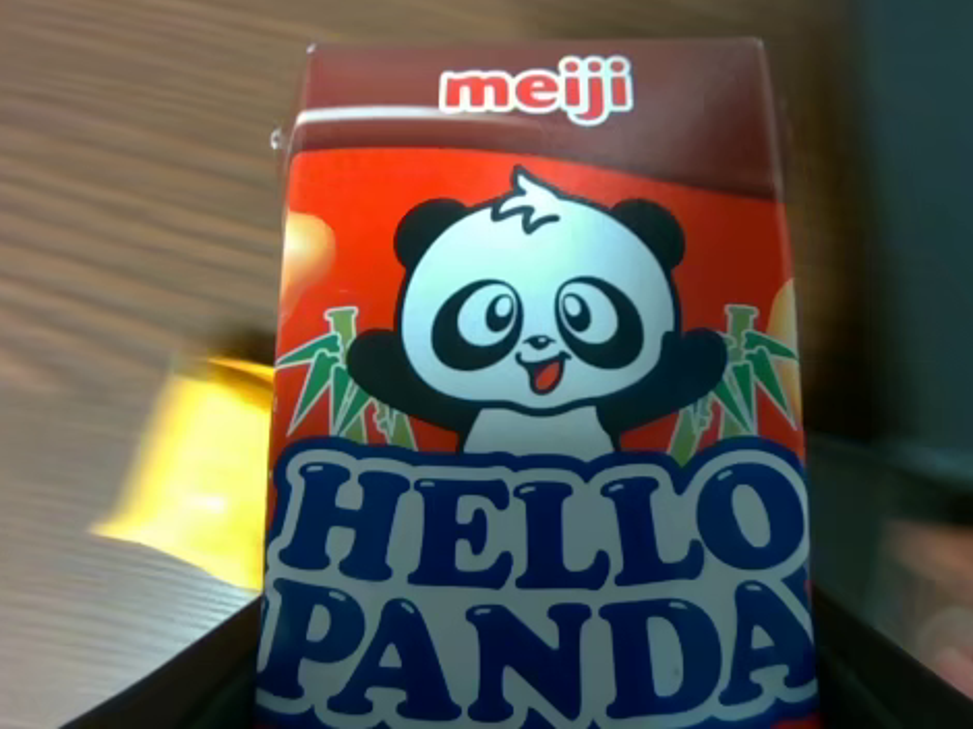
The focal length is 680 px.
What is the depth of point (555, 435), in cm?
6.6
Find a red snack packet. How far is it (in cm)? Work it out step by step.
Pixel: (541, 531)
Edges: (277, 388), (798, 382)
Apparent span = sqrt((798 - 277)^2 + (388 - 382)^2) = 521 px
Real span ≈ 5.3 cm
Distance = focal length * real span / apparent span = 680 * 5.3 / 521 = 6.9 cm
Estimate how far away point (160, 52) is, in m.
0.227
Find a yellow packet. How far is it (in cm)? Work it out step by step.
Pixel: (191, 510)
Edges: (178, 555), (249, 363)
Apparent span = sqrt((249 - 178)^2 + (555 - 363)^2) = 205 px
Real span ≈ 6.2 cm
Distance = focal length * real span / apparent span = 680 * 6.2 / 205 = 20.6 cm
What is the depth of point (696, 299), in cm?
7.0
